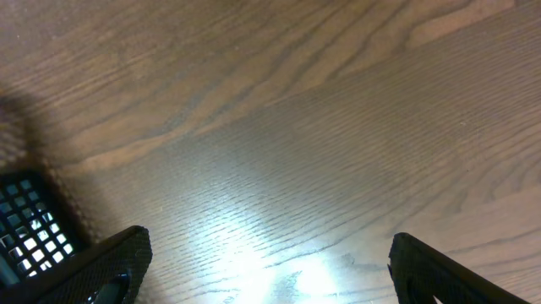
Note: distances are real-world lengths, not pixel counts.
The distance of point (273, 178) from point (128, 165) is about 14.9 cm.
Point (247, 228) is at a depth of 29.1 cm.
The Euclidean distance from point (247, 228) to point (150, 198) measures 10.6 cm.
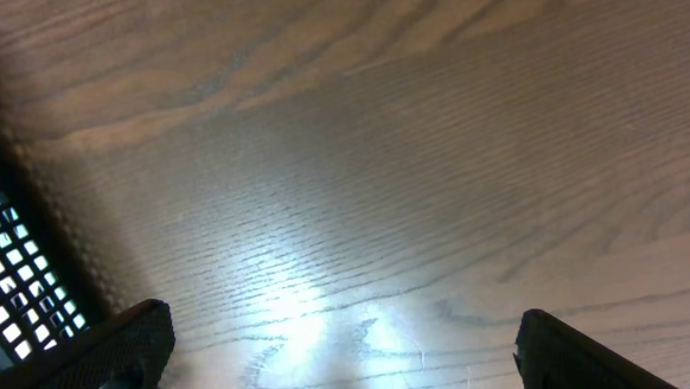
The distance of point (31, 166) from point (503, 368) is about 38.7 cm.
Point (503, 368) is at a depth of 31.4 cm.
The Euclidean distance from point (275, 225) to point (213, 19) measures 14.1 cm.
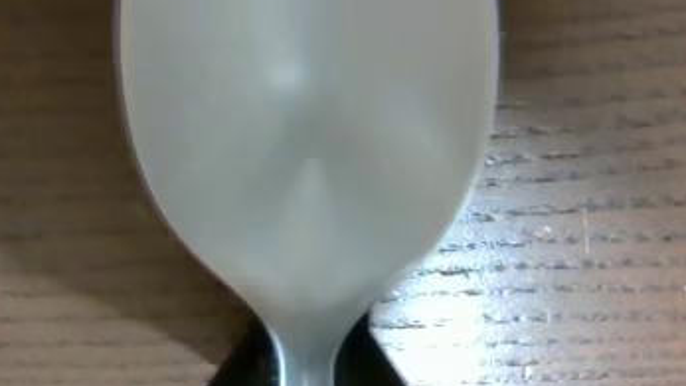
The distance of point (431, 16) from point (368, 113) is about 1.2 cm.
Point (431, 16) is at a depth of 6.4 cm.
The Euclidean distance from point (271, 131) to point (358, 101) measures 1.0 cm.
